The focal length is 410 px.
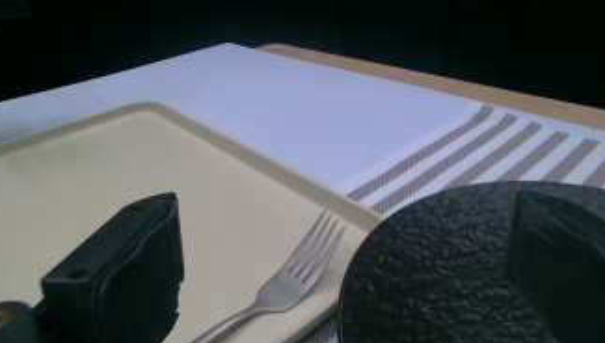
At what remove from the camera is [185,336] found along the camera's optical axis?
0.199 metres

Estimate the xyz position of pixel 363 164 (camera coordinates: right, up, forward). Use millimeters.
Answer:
(50, 5, 331)

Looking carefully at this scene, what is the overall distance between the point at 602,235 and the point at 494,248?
0.547 feet

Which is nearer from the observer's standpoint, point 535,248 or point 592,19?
point 535,248

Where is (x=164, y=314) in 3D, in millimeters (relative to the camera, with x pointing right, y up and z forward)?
(-29, -30, 83)

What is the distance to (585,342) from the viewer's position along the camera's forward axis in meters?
0.070

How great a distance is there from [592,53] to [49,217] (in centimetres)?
179.1

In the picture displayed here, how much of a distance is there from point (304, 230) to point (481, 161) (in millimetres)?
157

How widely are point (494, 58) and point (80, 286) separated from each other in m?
1.998

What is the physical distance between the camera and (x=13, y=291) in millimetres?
234

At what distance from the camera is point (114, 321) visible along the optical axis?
2.56 inches

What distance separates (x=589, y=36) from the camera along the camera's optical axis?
1.480 metres

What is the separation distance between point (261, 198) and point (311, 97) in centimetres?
20.5

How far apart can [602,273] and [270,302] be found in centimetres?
16.9

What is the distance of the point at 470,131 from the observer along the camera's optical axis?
1.193 feet

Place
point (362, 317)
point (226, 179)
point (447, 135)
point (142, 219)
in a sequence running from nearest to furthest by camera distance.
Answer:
1. point (142, 219)
2. point (362, 317)
3. point (226, 179)
4. point (447, 135)

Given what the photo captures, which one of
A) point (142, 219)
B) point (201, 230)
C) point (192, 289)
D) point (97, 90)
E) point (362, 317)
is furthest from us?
point (97, 90)

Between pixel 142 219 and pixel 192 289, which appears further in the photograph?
pixel 192 289

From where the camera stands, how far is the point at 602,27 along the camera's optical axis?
144.1 cm

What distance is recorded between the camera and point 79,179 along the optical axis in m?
0.346

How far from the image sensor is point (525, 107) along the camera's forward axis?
0.423m

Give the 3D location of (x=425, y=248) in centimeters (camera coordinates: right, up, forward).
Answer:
(6.8, -4.3, 22.1)

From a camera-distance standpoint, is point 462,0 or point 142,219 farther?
point 462,0
